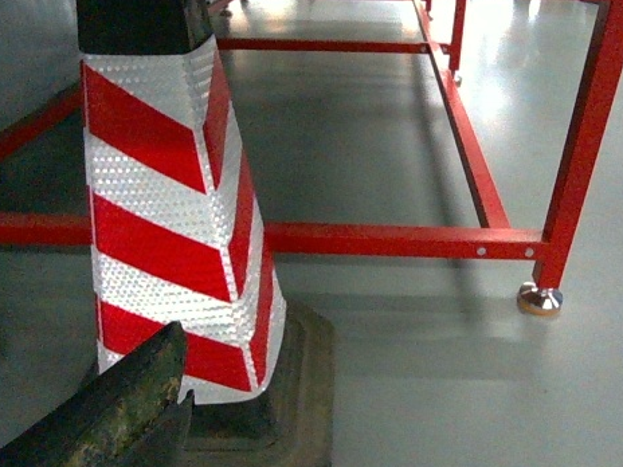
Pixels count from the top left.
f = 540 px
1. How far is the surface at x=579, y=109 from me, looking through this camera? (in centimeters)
74.9 cm, roughly.
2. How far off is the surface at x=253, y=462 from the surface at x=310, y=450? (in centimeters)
Approximately 7.4 cm.
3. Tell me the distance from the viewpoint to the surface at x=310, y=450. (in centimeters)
It's 70.4 cm away.
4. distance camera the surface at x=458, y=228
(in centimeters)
90.8 cm or so.
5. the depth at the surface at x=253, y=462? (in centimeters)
Close to 69.6 cm.
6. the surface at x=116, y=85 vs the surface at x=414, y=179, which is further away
The surface at x=414, y=179.
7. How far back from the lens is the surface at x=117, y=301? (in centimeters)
The camera is 62.1 cm from the surface at x=117, y=301.
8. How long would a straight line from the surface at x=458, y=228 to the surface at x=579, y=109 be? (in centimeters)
Around 27.3 cm.
